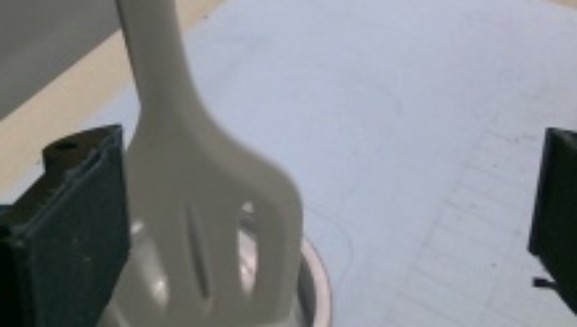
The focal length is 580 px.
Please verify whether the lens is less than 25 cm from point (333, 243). Nope
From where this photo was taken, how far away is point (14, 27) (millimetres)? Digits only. 1493
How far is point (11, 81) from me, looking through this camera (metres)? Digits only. 1.369
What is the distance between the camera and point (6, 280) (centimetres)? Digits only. 6.3
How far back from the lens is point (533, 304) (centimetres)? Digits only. 35.1
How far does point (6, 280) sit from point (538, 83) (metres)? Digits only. 0.480
